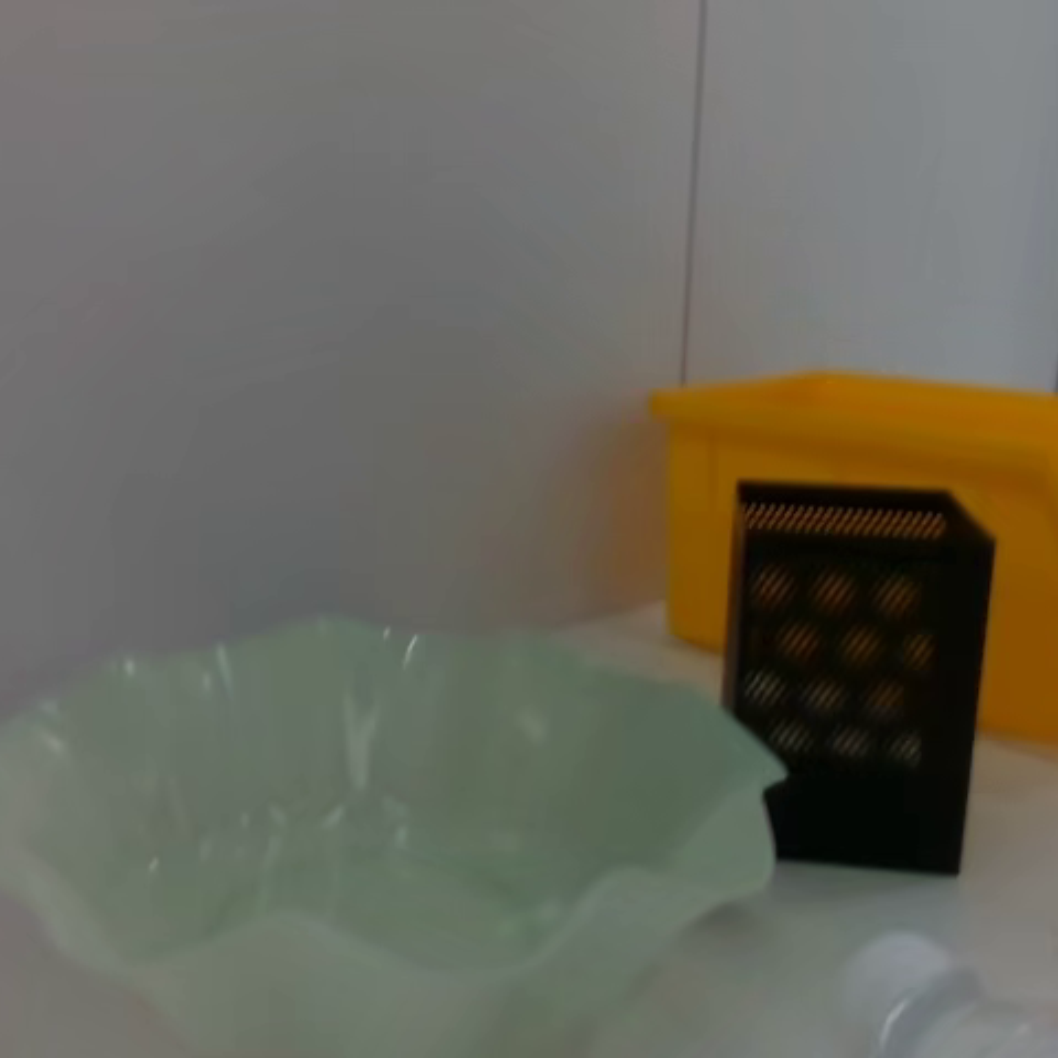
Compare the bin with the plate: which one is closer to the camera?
The plate.
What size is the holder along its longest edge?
0.127 m.
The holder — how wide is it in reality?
0.074 m.
